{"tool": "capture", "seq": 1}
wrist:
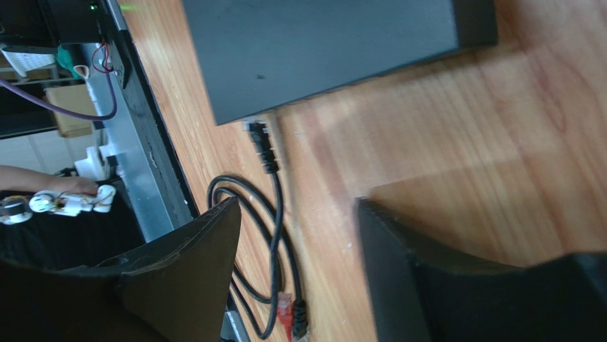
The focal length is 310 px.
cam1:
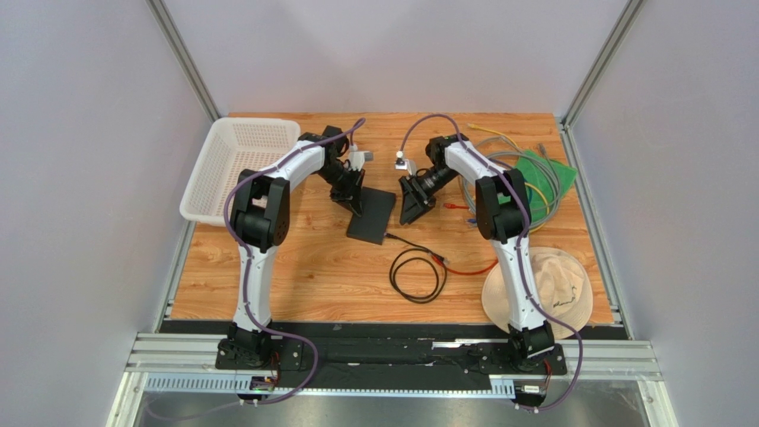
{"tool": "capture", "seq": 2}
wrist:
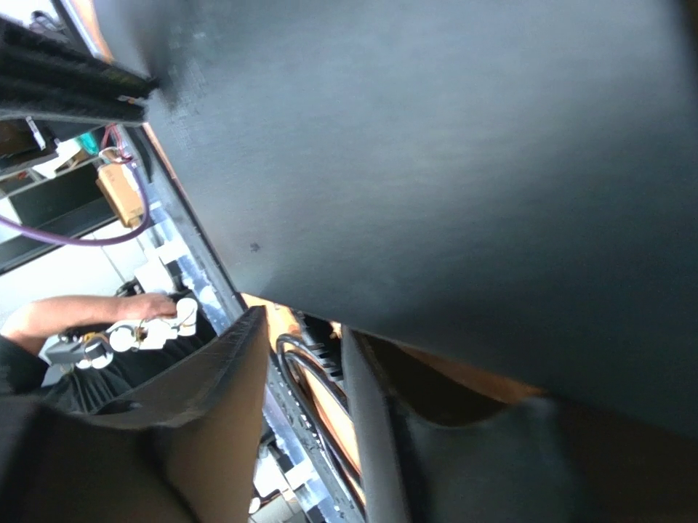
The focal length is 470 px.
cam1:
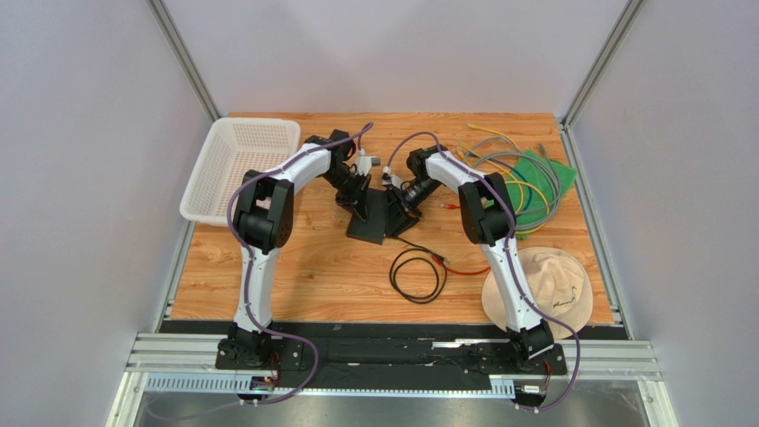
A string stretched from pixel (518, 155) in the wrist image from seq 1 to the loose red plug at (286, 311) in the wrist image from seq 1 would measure 21.4 cm.
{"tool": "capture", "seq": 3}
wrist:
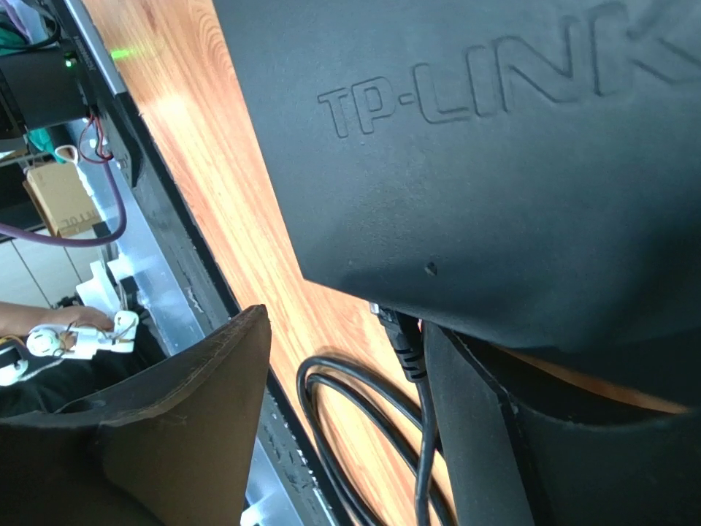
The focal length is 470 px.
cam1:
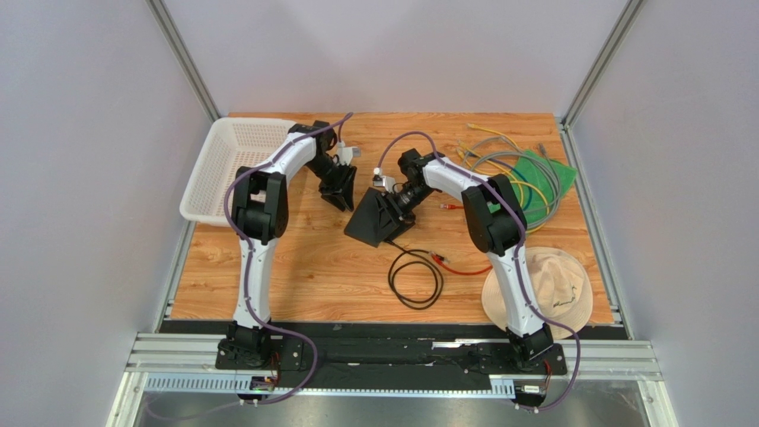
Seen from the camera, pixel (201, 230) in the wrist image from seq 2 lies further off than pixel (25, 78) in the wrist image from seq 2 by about 31.7 cm.
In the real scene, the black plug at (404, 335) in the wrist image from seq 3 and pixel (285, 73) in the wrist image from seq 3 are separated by 7.9 cm, point to point.
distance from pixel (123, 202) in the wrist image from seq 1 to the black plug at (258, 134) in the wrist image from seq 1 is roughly 92.5 cm
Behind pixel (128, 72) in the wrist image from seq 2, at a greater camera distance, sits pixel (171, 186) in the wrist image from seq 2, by 31.3 cm.
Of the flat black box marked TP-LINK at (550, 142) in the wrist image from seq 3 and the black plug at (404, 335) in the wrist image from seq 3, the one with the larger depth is the black plug.
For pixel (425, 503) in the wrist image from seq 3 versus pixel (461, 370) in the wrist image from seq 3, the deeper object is pixel (425, 503) in the wrist image from seq 3.
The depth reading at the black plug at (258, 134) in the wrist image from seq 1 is 19.0 cm.
